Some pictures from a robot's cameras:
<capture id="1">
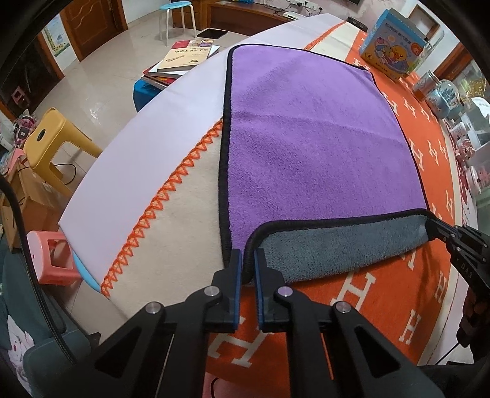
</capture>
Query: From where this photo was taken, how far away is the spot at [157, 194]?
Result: approx. 147 mm
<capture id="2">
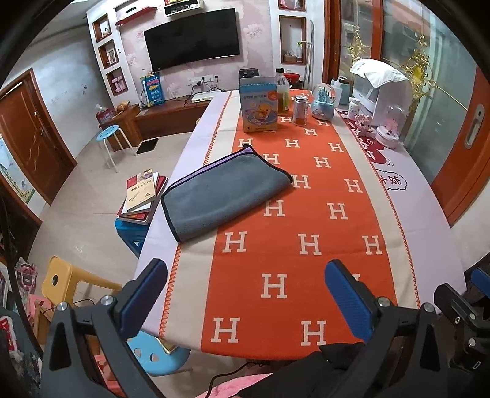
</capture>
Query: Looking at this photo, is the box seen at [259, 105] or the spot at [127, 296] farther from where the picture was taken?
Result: the box seen at [259, 105]
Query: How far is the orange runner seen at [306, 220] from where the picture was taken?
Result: approx. 392 mm
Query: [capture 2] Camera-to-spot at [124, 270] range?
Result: approx. 1128 mm
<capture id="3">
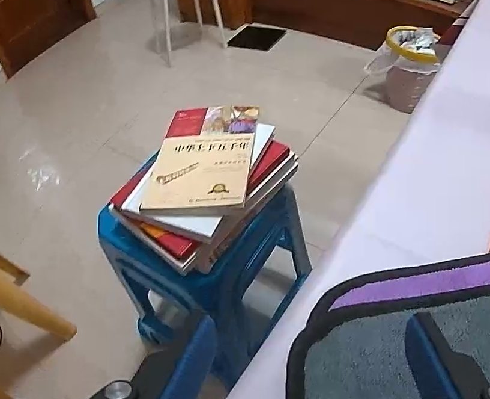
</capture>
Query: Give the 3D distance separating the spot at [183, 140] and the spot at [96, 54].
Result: approx. 2044 mm
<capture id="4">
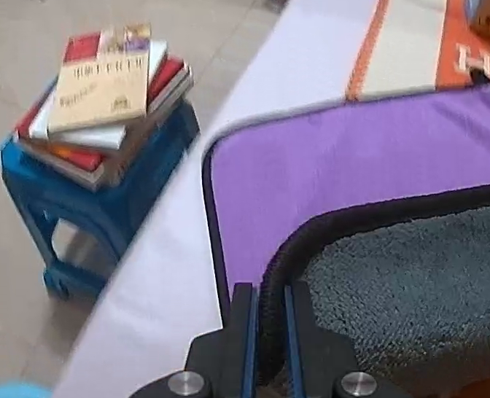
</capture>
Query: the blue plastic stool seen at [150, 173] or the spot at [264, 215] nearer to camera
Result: the spot at [264, 215]
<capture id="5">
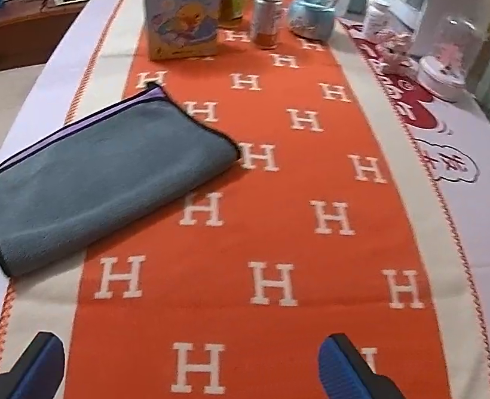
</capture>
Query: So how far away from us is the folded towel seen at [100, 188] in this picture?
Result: approx. 392 mm
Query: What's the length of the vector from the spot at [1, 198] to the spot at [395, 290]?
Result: approx. 465 mm
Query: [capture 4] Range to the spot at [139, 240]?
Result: approx. 311 mm
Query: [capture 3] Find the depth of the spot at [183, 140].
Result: approx. 583 mm
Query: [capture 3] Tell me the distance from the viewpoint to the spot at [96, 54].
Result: approx. 2191 mm
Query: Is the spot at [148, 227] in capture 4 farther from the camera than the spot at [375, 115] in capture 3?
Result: nope
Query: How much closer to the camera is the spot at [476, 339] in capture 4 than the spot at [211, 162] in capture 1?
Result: 32 mm
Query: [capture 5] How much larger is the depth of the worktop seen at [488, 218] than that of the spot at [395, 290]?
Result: approx. 95 mm
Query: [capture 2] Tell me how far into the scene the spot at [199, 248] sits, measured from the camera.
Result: approx. 372 mm
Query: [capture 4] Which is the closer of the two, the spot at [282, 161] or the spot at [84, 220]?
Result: the spot at [282, 161]
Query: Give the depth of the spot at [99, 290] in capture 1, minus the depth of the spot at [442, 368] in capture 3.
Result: 43 mm
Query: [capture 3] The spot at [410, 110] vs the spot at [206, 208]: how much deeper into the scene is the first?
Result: approx. 943 mm
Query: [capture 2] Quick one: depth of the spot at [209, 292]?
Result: approx. 316 mm
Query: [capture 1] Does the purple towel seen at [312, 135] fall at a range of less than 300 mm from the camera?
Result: yep
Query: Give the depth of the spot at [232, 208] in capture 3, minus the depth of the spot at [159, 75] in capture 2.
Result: -1327 mm
